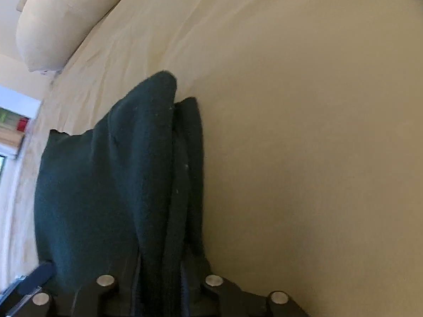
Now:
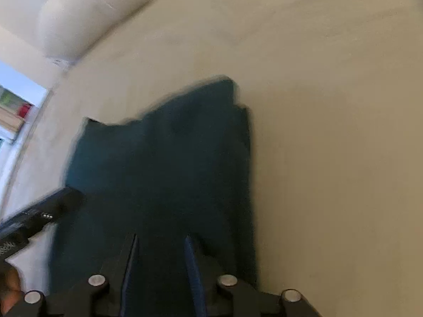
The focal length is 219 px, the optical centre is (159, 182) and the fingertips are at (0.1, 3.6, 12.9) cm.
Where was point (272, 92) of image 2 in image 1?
[225, 72]
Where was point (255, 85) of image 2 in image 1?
[207, 68]
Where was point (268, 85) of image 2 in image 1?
[221, 65]
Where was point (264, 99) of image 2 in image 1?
[217, 83]
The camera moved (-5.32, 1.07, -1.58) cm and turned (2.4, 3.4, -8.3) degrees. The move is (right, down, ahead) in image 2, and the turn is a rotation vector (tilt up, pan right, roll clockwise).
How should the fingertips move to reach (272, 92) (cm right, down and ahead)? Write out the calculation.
Match in image 1: (225, 72)
Lens distortion: too large to triangulate
Depth by eye ~ 18.8 cm
Right of the camera ~ 11.5 cm
Down from the camera ~ -9.2 cm
From the fingertips = (right, down, depth) - fingertips = (11.5, -9.2, 18.8) - (0.1, 3.6, 12.9) = (11.4, -12.8, 5.9) cm
Would the fingertips close on that exact spot? no
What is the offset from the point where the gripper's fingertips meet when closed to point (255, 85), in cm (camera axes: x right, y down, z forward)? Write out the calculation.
Match in image 1: (207, 68)
Lens distortion: too large to triangulate
Depth by eye ~ 20.6 cm
Right of the camera ~ 10.5 cm
Down from the camera ~ -10.7 cm
From the fingertips = (right, down, depth) - fingertips = (10.5, -10.7, 20.6) - (0.1, 3.6, 12.9) = (10.4, -14.3, 7.7) cm
Would the fingertips close on that exact spot? no
